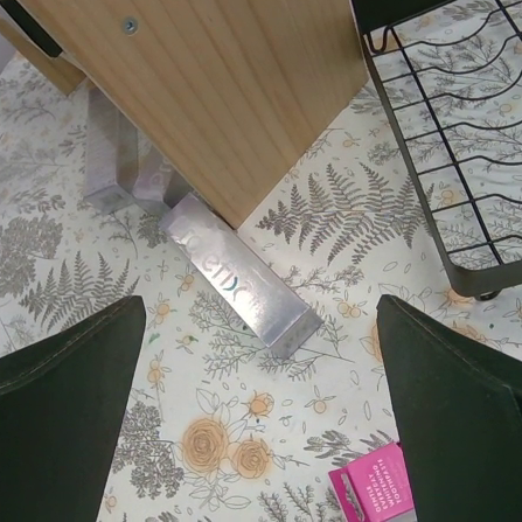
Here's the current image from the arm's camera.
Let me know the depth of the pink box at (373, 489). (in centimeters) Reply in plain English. It's 27.3cm away.
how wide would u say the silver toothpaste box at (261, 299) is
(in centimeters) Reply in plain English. 4.3cm wide.
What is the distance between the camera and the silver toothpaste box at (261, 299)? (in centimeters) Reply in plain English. I'd estimate 35.0cm.
